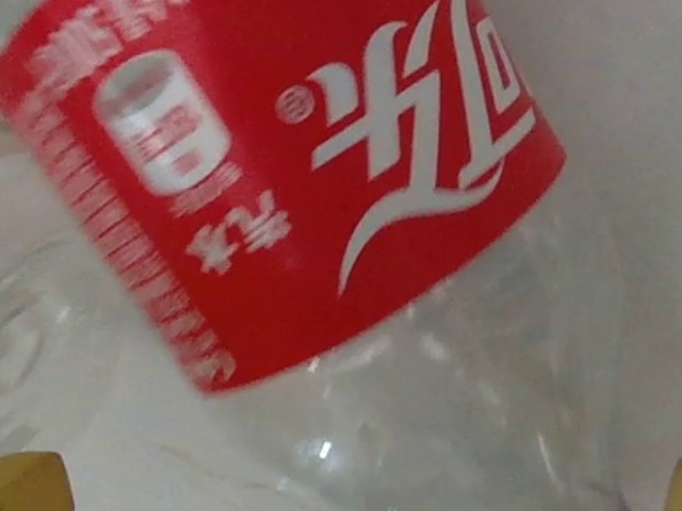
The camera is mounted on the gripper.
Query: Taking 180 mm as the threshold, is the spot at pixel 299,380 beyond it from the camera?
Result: no
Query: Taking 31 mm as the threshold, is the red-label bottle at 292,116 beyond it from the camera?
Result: yes
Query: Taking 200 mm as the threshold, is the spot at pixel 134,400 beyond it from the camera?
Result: no
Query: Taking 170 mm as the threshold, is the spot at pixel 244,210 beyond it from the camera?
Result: no
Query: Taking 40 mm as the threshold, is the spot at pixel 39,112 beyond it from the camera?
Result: yes
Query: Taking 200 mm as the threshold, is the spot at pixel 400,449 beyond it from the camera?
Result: no
